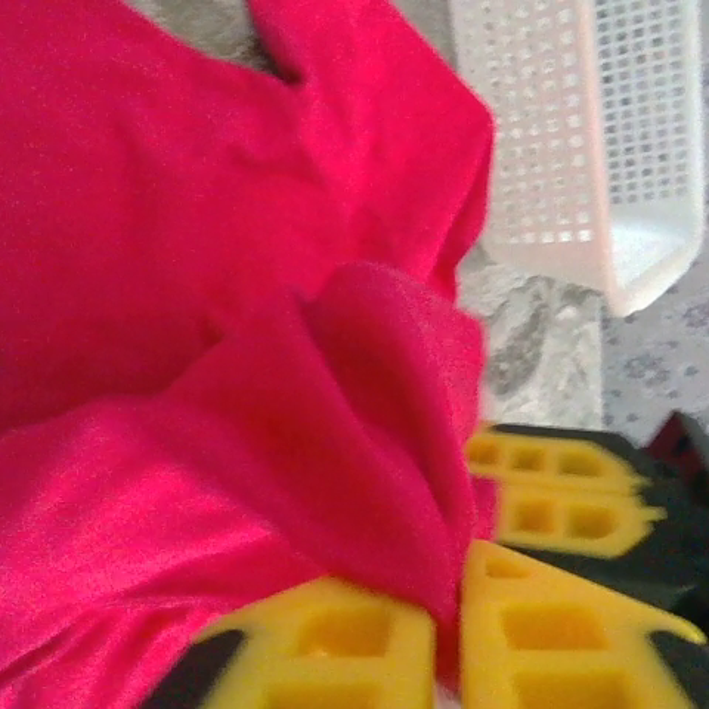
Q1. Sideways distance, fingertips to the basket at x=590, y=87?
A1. 7.3 cm right.

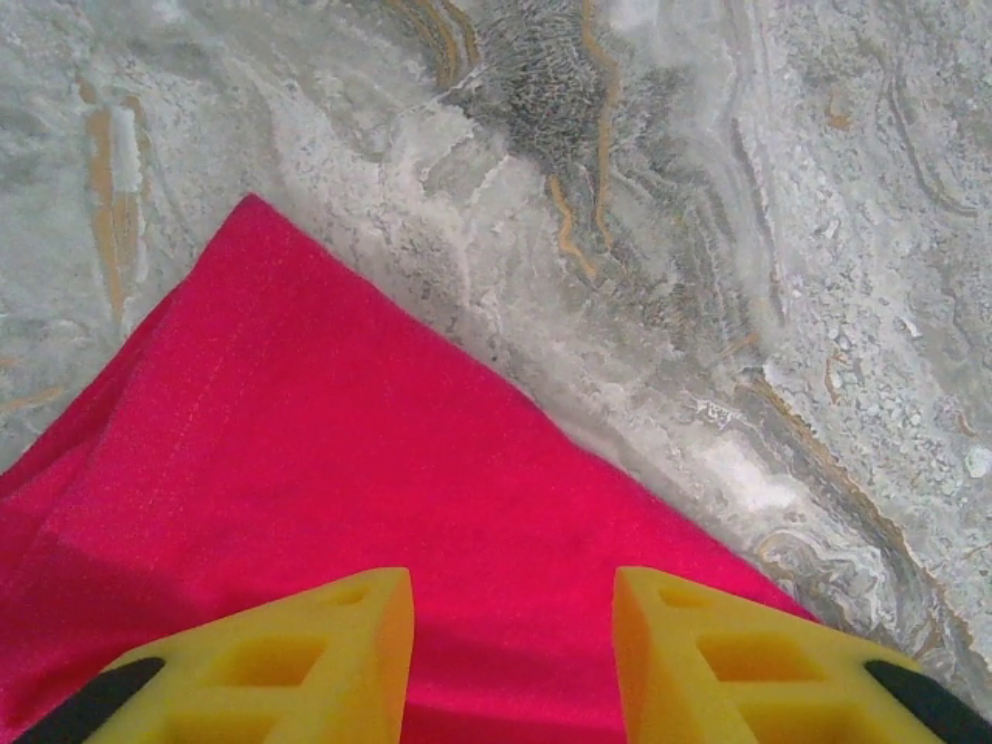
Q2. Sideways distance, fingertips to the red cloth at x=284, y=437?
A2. 5.6 cm left.

